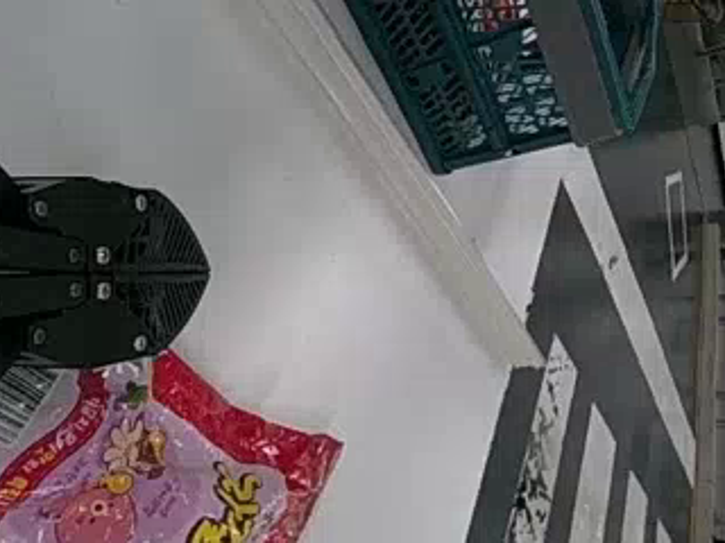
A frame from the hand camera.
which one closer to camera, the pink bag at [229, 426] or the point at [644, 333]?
The pink bag at [229, 426]
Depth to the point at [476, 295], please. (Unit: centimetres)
44.8cm
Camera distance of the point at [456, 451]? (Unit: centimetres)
44.1cm
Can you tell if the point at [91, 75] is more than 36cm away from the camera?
No
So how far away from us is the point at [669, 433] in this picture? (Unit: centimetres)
456.3cm
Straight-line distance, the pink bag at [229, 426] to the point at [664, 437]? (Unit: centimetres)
521.9cm
